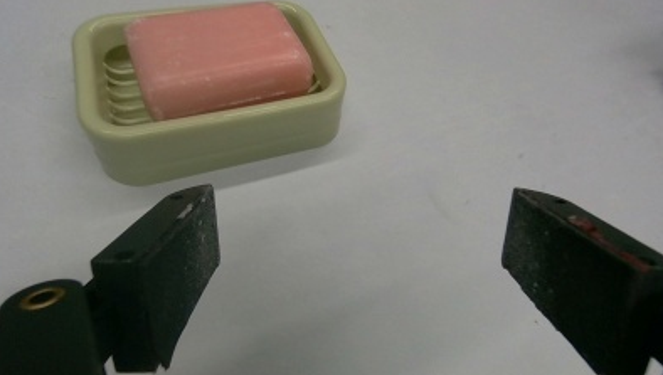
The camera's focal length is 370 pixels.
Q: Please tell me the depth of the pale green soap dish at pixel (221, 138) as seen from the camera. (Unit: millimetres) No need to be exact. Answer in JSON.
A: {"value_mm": 166}
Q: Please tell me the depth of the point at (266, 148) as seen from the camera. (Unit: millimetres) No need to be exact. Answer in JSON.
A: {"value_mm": 183}
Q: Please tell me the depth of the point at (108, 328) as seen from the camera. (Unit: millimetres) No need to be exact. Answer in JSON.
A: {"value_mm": 64}
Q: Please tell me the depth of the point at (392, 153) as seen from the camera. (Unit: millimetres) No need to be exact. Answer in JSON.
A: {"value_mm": 205}
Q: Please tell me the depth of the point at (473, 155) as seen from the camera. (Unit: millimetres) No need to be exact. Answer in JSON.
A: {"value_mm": 215}
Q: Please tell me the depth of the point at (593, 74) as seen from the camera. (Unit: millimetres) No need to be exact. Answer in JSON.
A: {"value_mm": 282}
